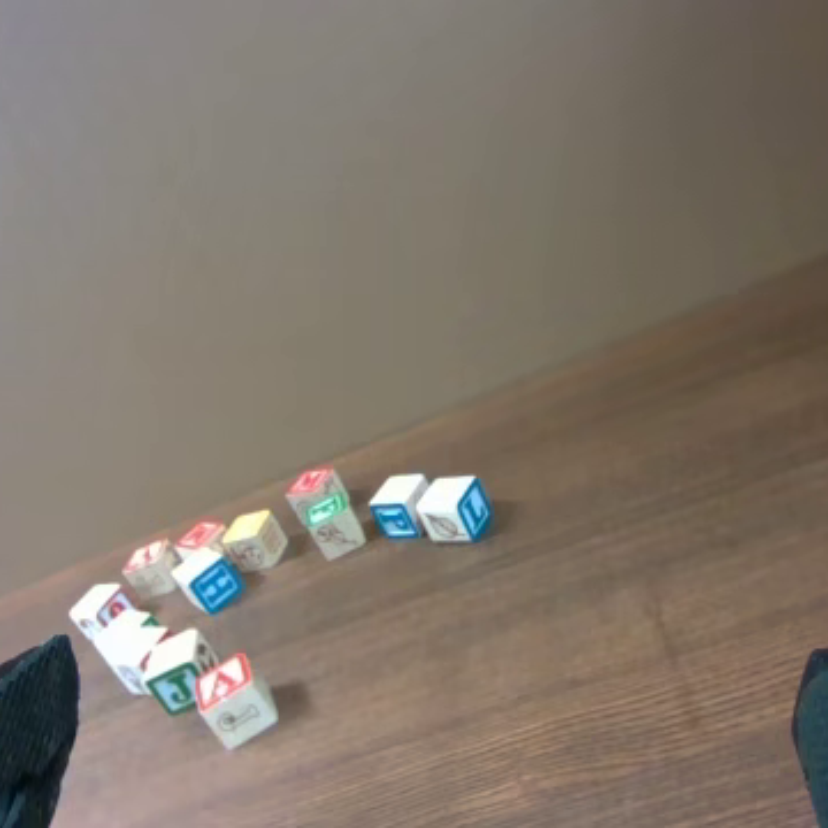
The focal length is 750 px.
Sideways move to line up with the cube at column 456, row 514, please. Tell me briefly.
0.9 cm right, more or less.
How far forward of the tool tip is the cube at column 456, row 514, along the tool axis? Tell me briefly.
Still 30.5 cm.
